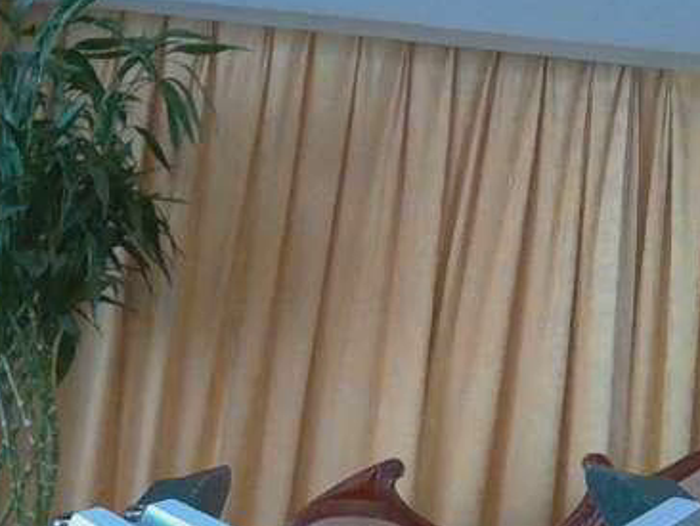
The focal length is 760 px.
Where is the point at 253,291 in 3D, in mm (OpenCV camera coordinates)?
(-340, 104, 2677)

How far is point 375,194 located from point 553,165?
0.650 meters

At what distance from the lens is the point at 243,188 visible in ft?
9.002

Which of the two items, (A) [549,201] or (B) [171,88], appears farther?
(A) [549,201]

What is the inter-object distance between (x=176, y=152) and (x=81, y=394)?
0.909 meters

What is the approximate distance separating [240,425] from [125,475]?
1.384ft

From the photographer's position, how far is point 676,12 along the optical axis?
2.249 metres

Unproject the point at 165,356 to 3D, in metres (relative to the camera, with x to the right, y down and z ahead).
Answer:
(-0.644, 0.330, 2.638)

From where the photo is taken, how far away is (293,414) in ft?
8.485

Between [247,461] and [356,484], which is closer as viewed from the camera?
[356,484]

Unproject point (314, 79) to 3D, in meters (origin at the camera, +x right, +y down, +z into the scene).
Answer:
(-0.128, -0.670, 2.809)

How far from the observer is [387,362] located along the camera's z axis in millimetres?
2621

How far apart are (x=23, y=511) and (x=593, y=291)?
6.252ft

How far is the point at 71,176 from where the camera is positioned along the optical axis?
1.979 meters

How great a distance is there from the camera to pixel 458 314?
2660 mm

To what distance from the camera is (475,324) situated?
2.643 metres

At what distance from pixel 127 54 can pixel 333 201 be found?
2.766 ft

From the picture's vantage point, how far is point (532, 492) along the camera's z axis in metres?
2.499

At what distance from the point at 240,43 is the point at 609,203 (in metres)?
1.458

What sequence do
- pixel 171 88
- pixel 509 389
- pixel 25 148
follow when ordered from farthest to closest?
pixel 509 389 → pixel 171 88 → pixel 25 148

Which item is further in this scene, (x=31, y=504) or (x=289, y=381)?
(x=289, y=381)

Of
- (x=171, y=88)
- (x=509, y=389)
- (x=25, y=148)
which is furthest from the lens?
(x=509, y=389)

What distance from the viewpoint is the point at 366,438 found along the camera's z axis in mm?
2594
